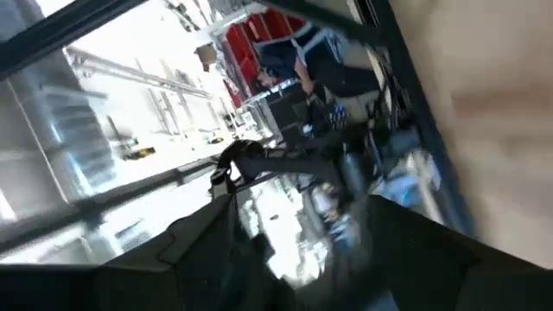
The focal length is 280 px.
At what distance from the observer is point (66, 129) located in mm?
2214

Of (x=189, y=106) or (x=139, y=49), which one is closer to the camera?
(x=139, y=49)

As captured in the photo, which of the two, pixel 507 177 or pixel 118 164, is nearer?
pixel 507 177

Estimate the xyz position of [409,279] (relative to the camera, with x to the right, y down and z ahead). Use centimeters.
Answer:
(3.6, 3.4, 7.7)

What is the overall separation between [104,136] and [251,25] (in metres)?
2.34

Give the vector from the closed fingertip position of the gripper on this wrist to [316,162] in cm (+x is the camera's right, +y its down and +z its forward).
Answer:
(5.1, -1.1, 33.3)

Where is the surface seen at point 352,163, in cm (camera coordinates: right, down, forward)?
(10.8, 0.9, 40.9)

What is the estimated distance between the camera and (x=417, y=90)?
1.223 feet

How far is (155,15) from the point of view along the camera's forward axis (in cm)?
371.4

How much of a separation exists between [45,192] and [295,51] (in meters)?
2.31

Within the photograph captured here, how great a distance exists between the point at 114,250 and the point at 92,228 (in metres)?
0.67

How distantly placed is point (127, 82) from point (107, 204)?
6.746 ft

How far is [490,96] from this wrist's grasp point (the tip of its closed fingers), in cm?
23.9

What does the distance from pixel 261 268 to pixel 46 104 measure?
2621mm

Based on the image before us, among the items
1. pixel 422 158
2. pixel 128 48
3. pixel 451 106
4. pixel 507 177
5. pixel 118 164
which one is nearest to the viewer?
pixel 507 177

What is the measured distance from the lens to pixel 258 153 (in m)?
0.55

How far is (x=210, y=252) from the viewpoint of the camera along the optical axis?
0.07 m

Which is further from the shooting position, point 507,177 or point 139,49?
point 139,49

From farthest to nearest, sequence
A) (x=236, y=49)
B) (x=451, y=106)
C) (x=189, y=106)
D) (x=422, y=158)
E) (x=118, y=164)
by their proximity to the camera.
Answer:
(x=189, y=106), (x=236, y=49), (x=118, y=164), (x=422, y=158), (x=451, y=106)

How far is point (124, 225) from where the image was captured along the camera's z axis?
95.63 inches

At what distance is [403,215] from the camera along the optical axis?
0.274ft

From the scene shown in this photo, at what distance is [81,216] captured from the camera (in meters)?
1.64

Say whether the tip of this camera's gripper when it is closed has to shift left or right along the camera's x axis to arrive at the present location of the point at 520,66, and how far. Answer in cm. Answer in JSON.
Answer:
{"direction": "right", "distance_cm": 16.8}

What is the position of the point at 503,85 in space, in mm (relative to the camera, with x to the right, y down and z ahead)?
(185, -60, 227)

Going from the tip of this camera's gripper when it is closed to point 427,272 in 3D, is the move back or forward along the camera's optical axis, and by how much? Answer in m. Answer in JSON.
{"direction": "back", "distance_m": 0.041}

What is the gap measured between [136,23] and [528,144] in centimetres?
417.8

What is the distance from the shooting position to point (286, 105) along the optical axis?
3969 mm
